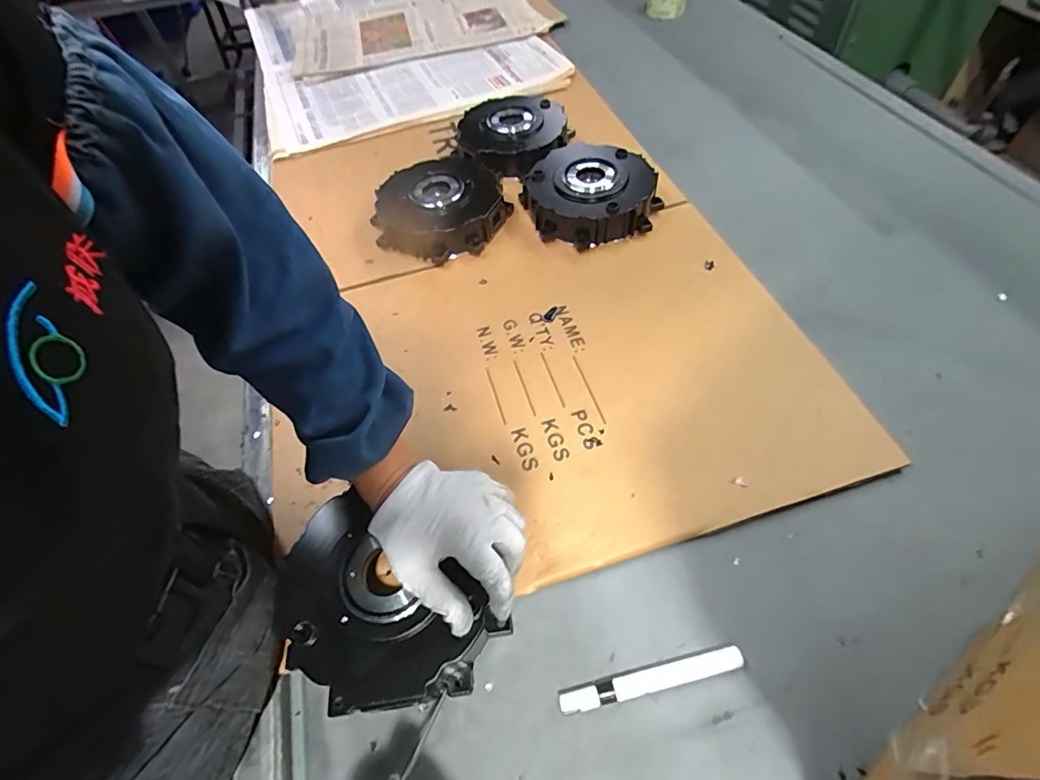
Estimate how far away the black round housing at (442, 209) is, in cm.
67.7
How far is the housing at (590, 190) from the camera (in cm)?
68.8
